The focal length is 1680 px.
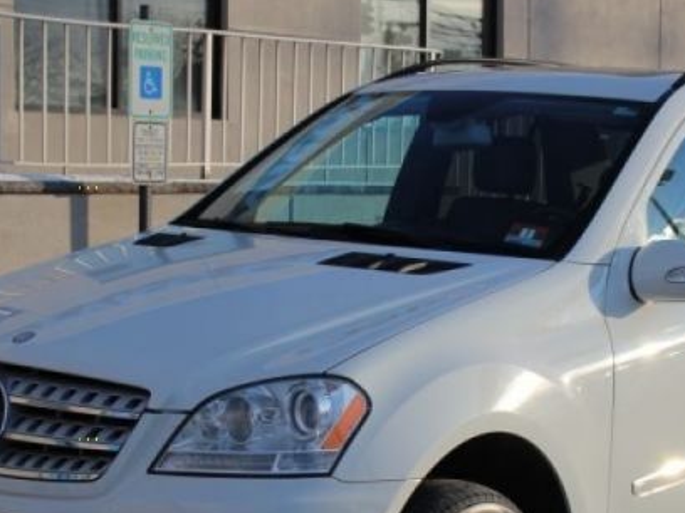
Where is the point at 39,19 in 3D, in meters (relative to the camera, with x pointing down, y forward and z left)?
(-1.42, 10.23, 1.81)

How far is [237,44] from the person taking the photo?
12167 millimetres

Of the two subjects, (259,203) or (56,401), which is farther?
(259,203)

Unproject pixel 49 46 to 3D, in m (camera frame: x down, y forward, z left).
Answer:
(-1.38, 11.20, 1.92)

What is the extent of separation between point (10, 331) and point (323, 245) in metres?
1.06

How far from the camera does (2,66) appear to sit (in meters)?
10.6

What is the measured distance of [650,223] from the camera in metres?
4.92

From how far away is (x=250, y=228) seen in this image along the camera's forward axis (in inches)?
213

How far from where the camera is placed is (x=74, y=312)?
4400 millimetres

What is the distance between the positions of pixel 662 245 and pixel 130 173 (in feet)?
21.5

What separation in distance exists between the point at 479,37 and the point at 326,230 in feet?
32.5

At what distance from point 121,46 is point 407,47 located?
2730mm

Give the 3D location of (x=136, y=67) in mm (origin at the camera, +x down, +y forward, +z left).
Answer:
(-1017, 9193, 1109)

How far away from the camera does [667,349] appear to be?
4735 mm

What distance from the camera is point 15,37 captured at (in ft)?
35.4

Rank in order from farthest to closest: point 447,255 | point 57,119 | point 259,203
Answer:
point 57,119
point 259,203
point 447,255

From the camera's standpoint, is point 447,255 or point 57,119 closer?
point 447,255

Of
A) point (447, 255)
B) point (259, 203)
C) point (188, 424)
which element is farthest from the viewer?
point (259, 203)

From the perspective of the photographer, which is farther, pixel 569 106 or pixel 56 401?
pixel 569 106

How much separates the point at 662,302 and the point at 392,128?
4.39ft

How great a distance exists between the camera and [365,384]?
3916 mm

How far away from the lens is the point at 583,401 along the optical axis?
14.5 feet

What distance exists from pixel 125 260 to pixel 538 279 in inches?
50.4
